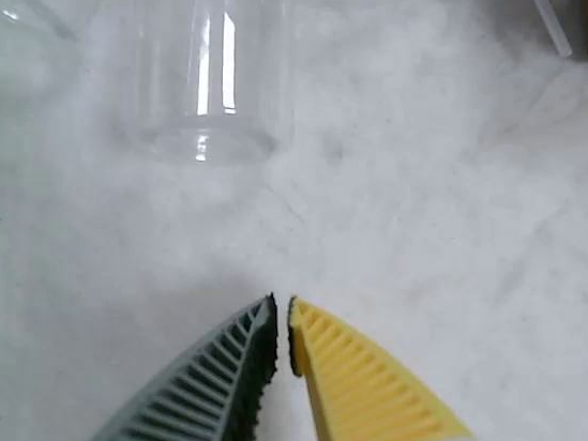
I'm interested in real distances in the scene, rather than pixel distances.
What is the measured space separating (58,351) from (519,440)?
0.181 m

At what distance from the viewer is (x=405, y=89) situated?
0.194 meters

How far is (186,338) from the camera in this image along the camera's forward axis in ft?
0.638

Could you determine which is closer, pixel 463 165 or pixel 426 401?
pixel 426 401

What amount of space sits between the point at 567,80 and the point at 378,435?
0.164 meters

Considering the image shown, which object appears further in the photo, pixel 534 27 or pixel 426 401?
pixel 534 27

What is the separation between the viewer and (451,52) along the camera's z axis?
0.193 meters

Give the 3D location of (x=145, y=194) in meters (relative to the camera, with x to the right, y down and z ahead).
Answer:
(-0.062, -0.011, 0.202)

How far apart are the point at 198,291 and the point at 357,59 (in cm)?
11.3

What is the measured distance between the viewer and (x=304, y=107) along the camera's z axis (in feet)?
0.642

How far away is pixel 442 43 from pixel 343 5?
1.68 inches

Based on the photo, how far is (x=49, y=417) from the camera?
197 mm

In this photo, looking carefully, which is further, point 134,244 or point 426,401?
point 134,244

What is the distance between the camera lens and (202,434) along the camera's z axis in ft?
0.280

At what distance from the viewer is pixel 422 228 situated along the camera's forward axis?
18.8 centimetres

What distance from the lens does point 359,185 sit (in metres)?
0.192

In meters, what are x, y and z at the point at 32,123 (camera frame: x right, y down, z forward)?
(-0.111, -0.041, 0.209)

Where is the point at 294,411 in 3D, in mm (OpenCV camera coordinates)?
(0, 74, 189)

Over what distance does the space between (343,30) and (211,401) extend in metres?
0.156

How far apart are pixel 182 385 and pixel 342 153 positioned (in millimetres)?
120

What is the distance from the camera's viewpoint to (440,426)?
8.7 centimetres
